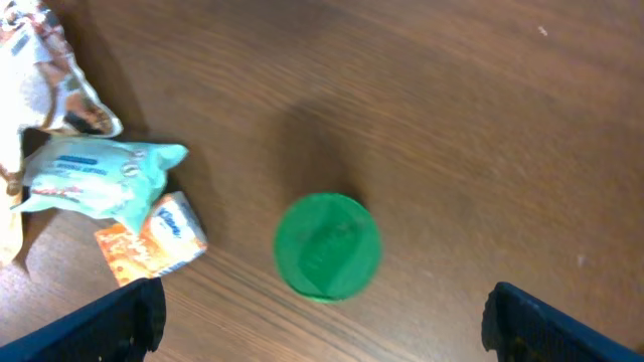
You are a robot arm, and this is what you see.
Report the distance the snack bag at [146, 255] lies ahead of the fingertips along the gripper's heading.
Roughly 14.1cm.
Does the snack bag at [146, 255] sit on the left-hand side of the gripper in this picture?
Yes.
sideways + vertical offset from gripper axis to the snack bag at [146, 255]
14.1cm to the left; 9.4cm down.
